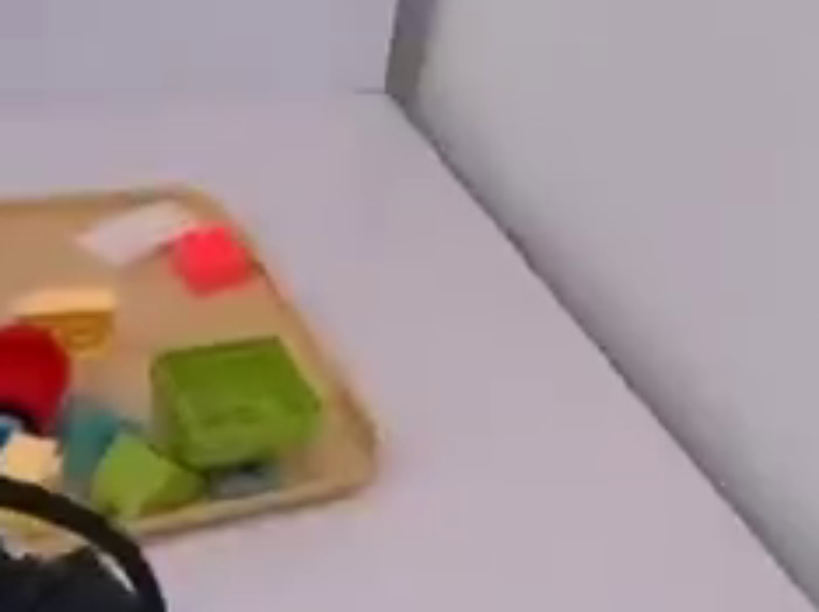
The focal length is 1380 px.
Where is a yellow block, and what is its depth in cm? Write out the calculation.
Position in the image: (75, 316)
Edge pixels: (22, 319), (113, 319)
Span in pixels = 113 - 22 = 91 px
True span ~ 4.2 cm
Distance from the camera = focal length * true span / span in pixels = 1380 * 4.2 / 91 = 63.7 cm
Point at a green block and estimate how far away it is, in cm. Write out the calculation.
Position in the image: (232, 403)
Edge pixels: (155, 418), (309, 387)
Span in pixels = sqrt((309 - 155)**2 + (418 - 387)**2) = 157 px
True span ~ 7.1 cm
Distance from the camera = focal length * true span / span in pixels = 1380 * 7.1 / 157 = 62.4 cm
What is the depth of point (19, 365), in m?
0.633
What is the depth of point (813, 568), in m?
0.720
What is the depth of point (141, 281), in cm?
75.3
